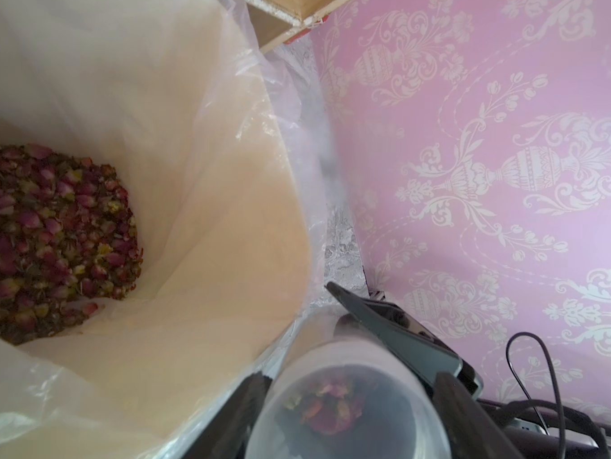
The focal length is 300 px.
The point at (201, 157) appears at a camera distance of 23.2 cm.
The point at (412, 174) appears at a camera distance of 67.9 cm.
The point at (242, 51) appears at a camera distance of 18.9 cm.
The point at (122, 286) appears at a camera distance of 35.1 cm.
